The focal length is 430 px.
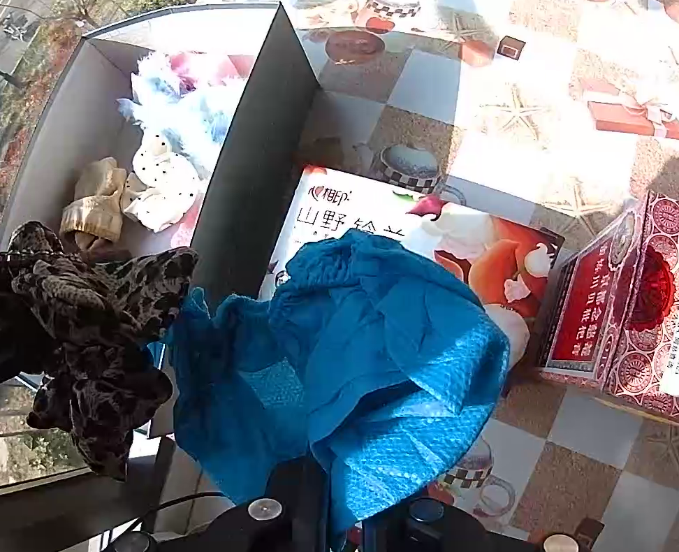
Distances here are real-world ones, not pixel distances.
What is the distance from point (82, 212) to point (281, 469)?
11.90 inches

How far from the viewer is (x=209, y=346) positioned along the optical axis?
0.118m

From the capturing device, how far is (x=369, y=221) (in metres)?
0.235

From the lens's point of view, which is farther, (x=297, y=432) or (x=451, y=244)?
(x=451, y=244)

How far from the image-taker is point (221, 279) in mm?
257

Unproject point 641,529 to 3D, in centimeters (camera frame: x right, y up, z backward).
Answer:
(21.8, -17.6, -21.1)

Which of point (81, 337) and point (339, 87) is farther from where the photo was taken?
point (339, 87)

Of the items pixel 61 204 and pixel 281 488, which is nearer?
pixel 281 488

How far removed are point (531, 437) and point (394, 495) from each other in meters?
0.220

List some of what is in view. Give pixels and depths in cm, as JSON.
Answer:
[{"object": "blue shoe cover", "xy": [365, 354], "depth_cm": 8.4}]

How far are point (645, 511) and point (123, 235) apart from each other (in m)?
0.467

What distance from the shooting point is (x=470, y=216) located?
8.86 inches

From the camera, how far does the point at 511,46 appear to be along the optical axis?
30.8 cm

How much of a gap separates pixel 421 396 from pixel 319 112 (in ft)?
0.985

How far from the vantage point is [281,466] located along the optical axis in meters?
0.087

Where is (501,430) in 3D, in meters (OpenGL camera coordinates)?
(0.107, -0.100, -0.256)

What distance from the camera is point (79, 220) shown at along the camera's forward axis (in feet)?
0.976

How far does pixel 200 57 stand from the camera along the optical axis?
31.4 centimetres
